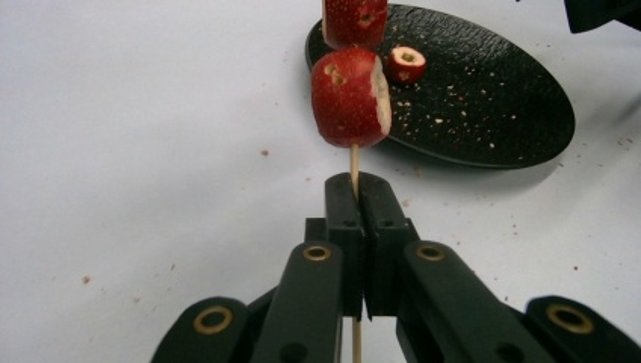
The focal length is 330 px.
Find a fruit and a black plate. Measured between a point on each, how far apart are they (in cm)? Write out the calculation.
Fruit: pixel (349, 93), depth ≈ 8.7 cm
Black plate: pixel (484, 115), depth ≈ 24.4 cm
Gap across the image ≈ 11.7 cm
Depth gap = 24.4 - 8.7 = 15.7 cm
Total distance = sqrt(gap across the image^2 + depth gap^2) = sqrt(11.7^2 + 15.7^2) = 19.6 cm
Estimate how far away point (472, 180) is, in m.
0.213
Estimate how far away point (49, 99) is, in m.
0.203
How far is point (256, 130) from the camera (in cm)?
21.2
